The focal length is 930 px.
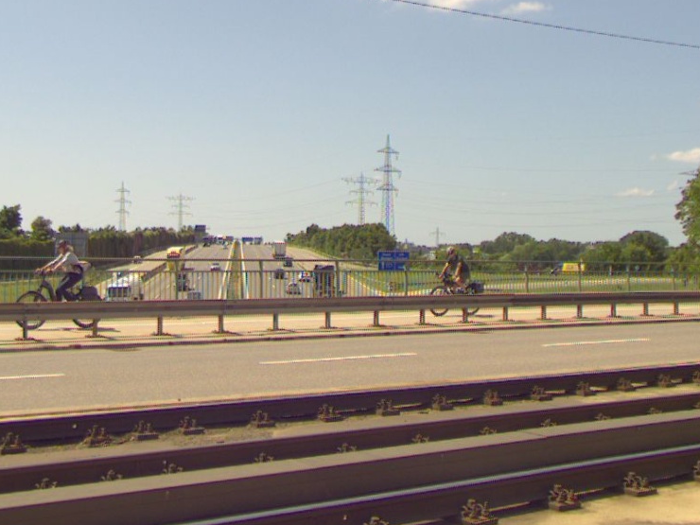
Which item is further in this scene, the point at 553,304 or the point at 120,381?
the point at 553,304

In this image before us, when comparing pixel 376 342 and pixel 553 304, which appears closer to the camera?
pixel 376 342

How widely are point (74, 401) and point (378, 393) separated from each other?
2.88 metres

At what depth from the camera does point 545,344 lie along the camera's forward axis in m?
15.9

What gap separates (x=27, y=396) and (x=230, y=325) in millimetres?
8840

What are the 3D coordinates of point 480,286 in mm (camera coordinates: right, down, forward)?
(2922, 526, 22290)

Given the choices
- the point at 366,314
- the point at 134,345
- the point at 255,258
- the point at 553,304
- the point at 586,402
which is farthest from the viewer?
the point at 553,304

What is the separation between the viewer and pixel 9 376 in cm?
1073

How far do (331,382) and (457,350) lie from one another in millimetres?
5229

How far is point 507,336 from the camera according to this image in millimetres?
17317

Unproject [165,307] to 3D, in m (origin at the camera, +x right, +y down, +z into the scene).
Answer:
(-3.49, 0.83, 17.21)

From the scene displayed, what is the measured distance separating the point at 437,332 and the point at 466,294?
4220mm

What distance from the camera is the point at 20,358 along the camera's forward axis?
12873mm

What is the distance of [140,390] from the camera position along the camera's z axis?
9978 millimetres

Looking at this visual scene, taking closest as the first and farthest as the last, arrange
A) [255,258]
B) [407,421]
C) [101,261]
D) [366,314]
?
[407,421] < [101,261] < [366,314] < [255,258]

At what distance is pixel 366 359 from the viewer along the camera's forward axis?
13.3 meters

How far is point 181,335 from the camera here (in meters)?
16.8

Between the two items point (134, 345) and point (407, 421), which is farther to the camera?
point (134, 345)

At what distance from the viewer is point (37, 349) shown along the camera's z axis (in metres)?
14.2

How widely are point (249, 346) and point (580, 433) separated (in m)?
8.44

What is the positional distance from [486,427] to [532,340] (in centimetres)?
993

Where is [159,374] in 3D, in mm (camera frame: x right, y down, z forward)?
(-2338, 1308, 11180)

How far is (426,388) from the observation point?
9448 millimetres
